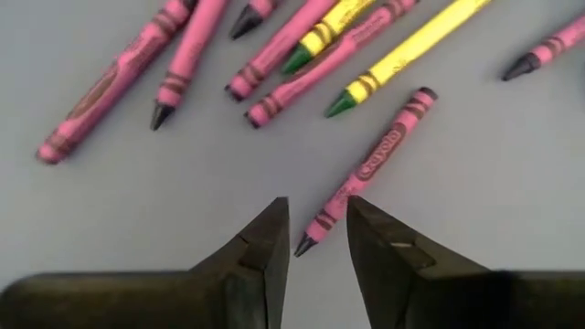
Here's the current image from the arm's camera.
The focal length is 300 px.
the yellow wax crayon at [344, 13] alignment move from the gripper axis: Right by 0.9 cm, then up by 6.9 cm.
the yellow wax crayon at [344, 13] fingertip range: 7.5 cm.
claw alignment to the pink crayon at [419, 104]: Right by 4.2 cm, then up by 3.5 cm.
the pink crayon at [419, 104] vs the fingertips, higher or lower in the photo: Higher.
